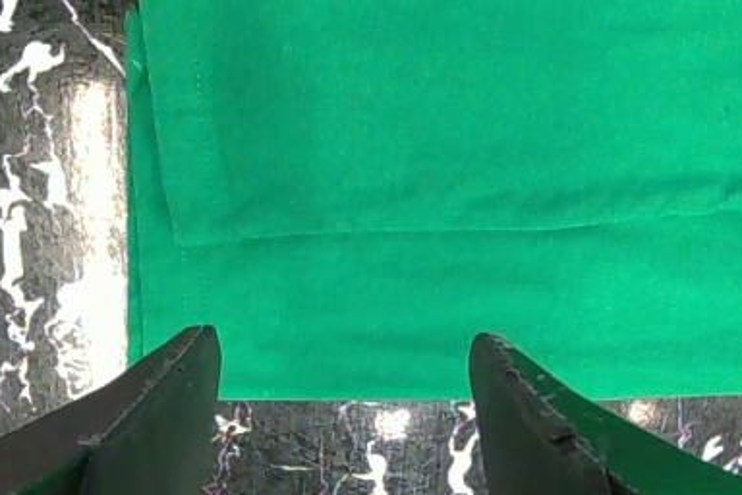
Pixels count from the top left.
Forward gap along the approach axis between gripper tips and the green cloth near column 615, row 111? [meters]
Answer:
0.125 m along the approach axis.
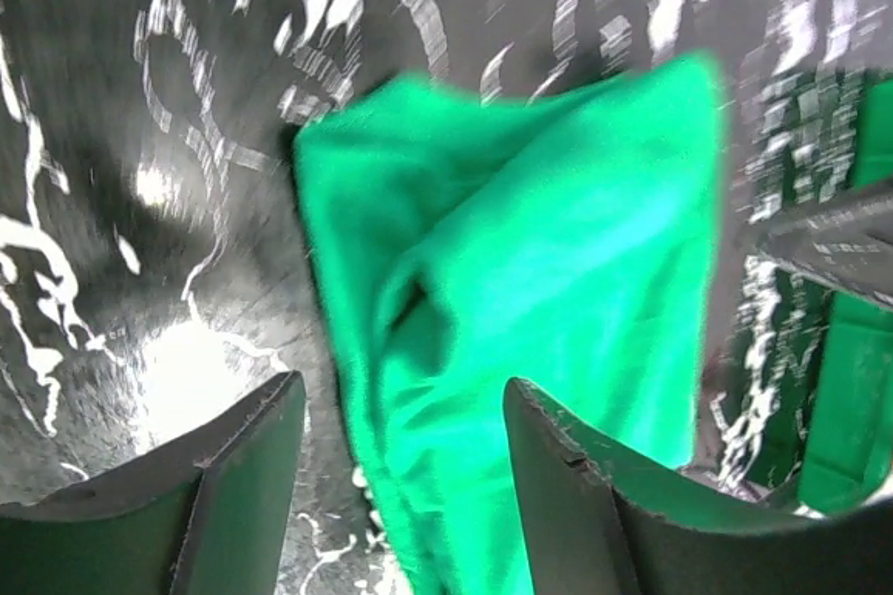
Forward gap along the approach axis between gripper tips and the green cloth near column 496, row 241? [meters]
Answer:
0.070 m along the approach axis.
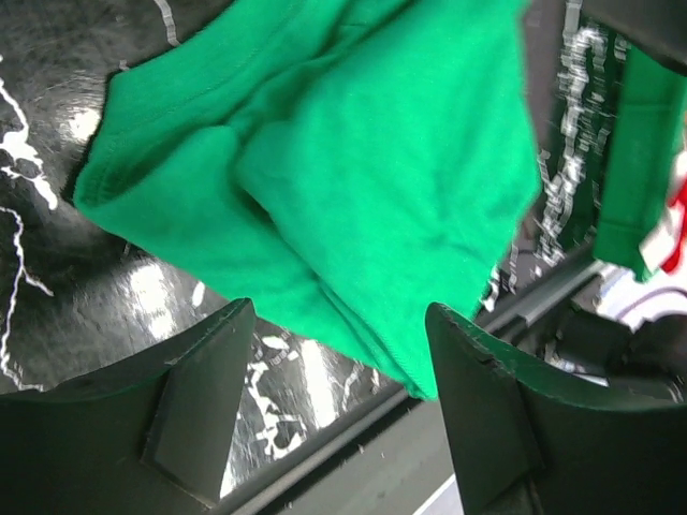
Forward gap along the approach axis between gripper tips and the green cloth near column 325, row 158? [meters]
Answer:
0.064 m along the approach axis.
